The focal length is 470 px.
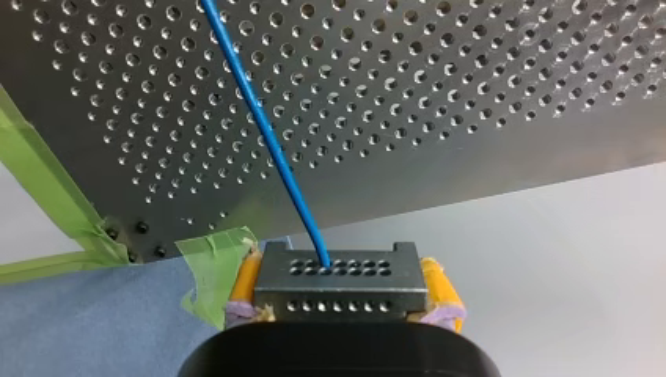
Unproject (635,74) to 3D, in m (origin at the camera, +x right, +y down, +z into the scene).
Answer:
(0.201, -0.085, 0.317)

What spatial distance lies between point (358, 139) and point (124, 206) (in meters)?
0.20

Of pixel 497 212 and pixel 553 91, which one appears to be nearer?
pixel 553 91

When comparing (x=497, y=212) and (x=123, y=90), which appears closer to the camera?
(x=123, y=90)

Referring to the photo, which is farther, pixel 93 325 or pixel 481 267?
pixel 93 325

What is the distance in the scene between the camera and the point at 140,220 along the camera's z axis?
0.41 meters

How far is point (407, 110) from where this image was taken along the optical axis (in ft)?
1.10

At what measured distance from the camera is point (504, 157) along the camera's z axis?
0.36m

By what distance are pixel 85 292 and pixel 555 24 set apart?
511 millimetres

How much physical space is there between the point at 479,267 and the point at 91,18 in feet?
1.21

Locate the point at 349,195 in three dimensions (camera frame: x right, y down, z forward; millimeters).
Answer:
(12, -5, 386)

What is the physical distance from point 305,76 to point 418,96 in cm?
7.9

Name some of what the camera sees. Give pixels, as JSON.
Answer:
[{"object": "blue cable", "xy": [267, 134]}, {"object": "dark grey connector block", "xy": [341, 278]}]

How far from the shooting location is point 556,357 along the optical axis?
1.769 feet

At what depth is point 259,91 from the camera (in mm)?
326

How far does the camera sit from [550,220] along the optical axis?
0.40m

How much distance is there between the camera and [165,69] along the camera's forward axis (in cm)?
31.6

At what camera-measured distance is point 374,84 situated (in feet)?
1.06
